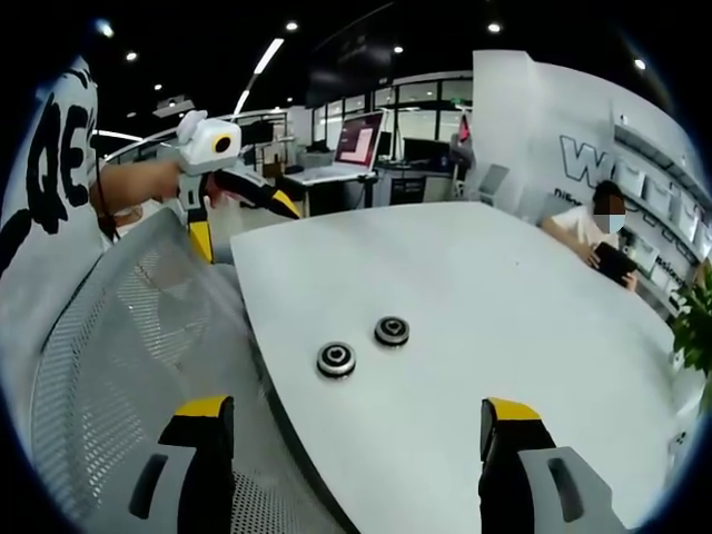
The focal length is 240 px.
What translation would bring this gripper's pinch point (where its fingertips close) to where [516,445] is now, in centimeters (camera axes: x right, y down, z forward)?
(5.4, -0.2, -6.9)

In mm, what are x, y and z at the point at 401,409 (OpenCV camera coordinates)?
(43, 126, 209)

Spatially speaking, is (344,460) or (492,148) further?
(492,148)

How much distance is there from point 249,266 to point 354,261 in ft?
0.678

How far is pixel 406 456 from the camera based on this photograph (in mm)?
167

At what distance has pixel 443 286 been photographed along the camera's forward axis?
39.8cm

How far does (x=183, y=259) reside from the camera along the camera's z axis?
24.8cm

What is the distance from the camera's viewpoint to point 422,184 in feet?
6.948

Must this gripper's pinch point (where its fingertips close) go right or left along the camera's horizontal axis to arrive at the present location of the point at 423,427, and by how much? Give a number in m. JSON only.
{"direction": "right", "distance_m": 0.059}

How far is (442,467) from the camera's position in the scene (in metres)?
0.154

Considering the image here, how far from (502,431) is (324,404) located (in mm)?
182

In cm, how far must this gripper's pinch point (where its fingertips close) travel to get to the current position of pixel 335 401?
11.0

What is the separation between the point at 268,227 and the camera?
1.970ft

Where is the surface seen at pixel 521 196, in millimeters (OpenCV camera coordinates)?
(1673, -901, 1869)

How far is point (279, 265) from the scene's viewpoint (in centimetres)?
43.2

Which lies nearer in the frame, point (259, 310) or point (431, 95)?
point (259, 310)

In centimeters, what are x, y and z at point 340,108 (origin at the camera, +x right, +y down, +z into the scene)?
(-33.8, -350.1, 373.4)

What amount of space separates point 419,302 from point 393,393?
16.8cm

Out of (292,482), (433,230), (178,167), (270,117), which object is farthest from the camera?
(270,117)

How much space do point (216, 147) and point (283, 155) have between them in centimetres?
399.9

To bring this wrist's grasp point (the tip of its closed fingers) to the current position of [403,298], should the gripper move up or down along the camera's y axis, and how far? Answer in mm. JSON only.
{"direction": "up", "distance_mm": 39}

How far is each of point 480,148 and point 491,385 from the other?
102.97 inches

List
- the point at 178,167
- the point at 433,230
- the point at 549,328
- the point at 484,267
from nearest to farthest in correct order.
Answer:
the point at 178,167 → the point at 549,328 → the point at 484,267 → the point at 433,230

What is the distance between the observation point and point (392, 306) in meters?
0.346

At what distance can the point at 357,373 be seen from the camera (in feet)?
0.808

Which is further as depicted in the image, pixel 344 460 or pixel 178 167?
pixel 178 167

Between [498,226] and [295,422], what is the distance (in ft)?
2.946
